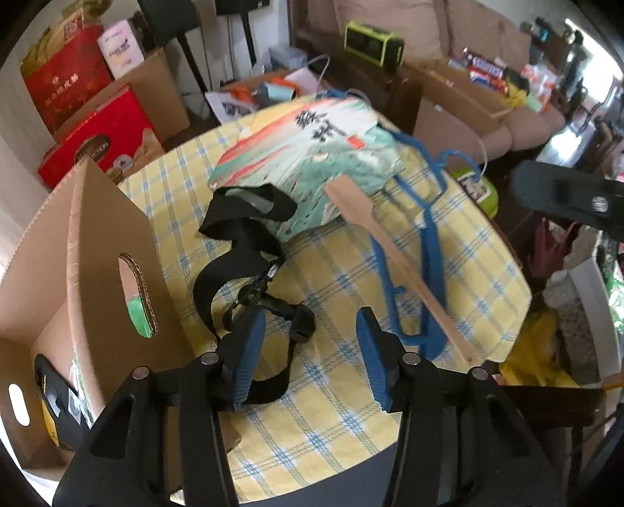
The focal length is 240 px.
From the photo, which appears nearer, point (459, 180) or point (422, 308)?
point (422, 308)

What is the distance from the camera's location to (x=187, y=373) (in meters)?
0.065

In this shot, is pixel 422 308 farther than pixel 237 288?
No

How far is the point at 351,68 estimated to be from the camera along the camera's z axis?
483mm

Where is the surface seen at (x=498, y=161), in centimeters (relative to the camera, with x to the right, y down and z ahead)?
(114.1, -54.2, 104.5)

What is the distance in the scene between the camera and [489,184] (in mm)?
622

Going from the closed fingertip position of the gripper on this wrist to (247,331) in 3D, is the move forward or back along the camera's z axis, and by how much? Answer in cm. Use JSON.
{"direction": "back", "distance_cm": 3.8}

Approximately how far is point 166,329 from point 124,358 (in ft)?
0.211

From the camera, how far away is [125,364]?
84 mm

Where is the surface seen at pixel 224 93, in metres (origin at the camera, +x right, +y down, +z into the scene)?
(-0.253, -0.468, 0.569)

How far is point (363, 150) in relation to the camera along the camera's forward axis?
0.211 meters

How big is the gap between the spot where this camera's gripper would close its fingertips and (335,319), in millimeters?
54

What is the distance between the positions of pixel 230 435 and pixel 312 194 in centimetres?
20.3

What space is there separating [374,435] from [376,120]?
0.966ft

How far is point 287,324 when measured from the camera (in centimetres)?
17.8

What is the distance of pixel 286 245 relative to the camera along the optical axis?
206 millimetres

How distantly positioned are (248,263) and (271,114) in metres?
0.216

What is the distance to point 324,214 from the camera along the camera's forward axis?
0.192m

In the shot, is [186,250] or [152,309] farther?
[186,250]

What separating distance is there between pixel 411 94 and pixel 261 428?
23.37 inches

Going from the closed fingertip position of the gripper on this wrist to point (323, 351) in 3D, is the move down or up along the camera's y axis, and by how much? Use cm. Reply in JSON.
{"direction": "down", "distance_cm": 3.9}

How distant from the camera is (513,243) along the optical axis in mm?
828

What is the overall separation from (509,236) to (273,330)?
3.893 feet

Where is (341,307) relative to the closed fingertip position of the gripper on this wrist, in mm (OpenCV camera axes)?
(25, 9, 51)

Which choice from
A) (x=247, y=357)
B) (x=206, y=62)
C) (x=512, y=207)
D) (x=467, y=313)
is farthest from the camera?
(x=512, y=207)

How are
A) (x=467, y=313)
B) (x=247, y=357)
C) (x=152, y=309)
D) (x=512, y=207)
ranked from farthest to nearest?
(x=512, y=207) → (x=467, y=313) → (x=152, y=309) → (x=247, y=357)

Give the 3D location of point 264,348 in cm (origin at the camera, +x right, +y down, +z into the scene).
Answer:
(-3.4, 7.3, 17.0)
